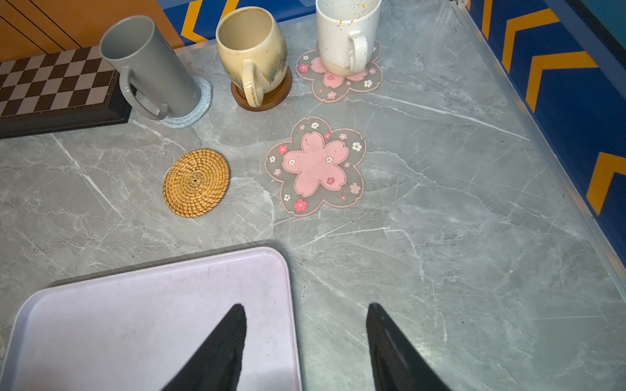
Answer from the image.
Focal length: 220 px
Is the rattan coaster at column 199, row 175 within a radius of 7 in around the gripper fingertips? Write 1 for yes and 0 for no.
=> 0
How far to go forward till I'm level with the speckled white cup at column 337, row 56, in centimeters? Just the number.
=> 31.9
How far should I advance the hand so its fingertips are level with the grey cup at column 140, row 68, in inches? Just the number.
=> 10.7
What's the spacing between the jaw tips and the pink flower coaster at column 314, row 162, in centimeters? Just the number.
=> 25.4
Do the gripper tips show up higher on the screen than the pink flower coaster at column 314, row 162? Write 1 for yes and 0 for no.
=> 0
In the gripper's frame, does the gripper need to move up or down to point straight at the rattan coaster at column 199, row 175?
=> down
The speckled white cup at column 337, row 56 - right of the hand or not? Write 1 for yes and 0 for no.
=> 1
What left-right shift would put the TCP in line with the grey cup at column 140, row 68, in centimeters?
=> left by 22.9
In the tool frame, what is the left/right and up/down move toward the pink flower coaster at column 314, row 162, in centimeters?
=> right by 0.9, then down by 2.4
